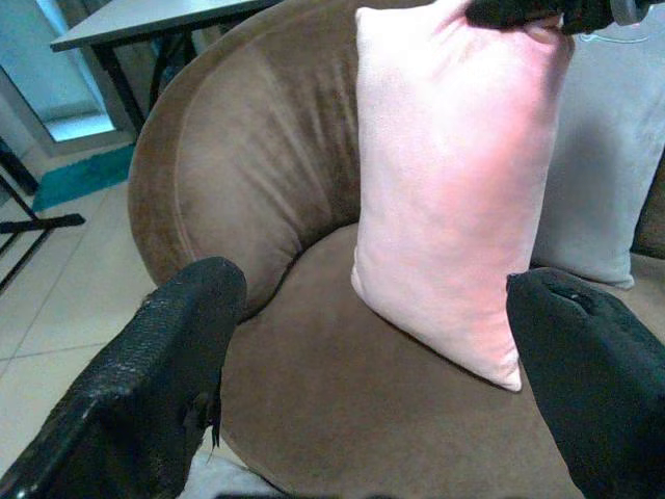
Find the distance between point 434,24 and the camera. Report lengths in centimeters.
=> The depth is 39.5 centimeters.
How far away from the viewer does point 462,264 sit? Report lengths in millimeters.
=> 446 millimeters or so.
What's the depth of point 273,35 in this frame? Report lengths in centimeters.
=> About 67.8 centimeters from the camera.
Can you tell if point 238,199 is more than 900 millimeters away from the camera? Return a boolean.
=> false
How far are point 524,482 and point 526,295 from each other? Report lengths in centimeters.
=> Somewhere around 45.3 centimeters.
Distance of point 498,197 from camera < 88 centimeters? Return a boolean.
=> true
